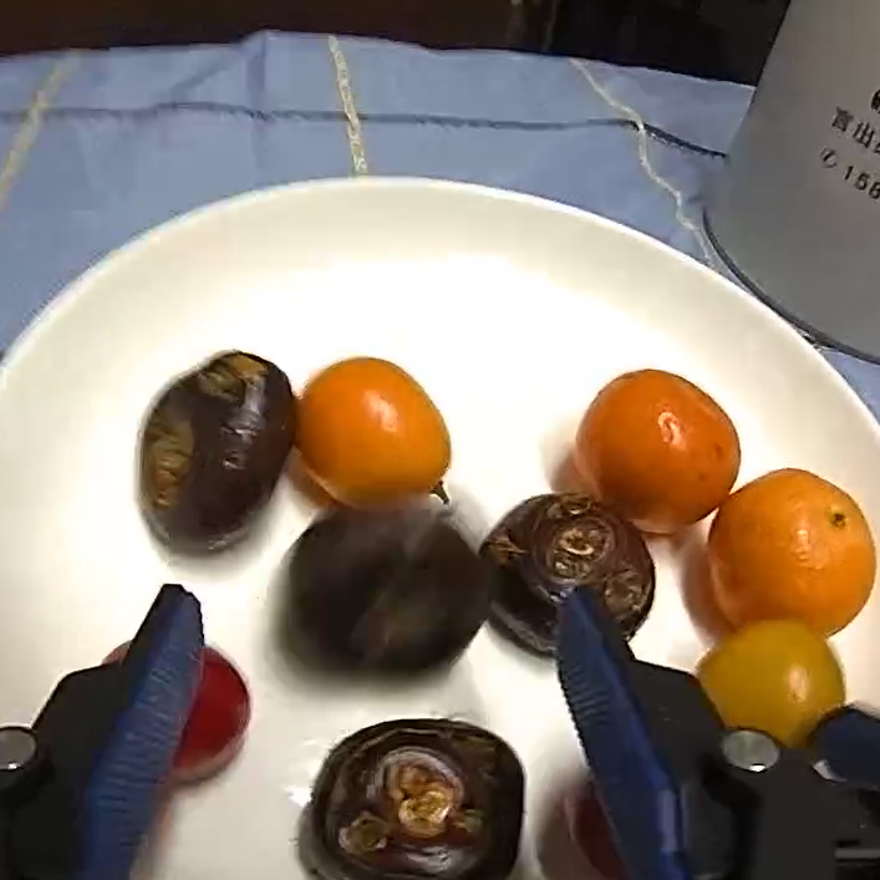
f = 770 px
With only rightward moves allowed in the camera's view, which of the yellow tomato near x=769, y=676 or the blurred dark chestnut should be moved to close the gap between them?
the blurred dark chestnut
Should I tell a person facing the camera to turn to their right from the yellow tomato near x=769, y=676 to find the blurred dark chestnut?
yes
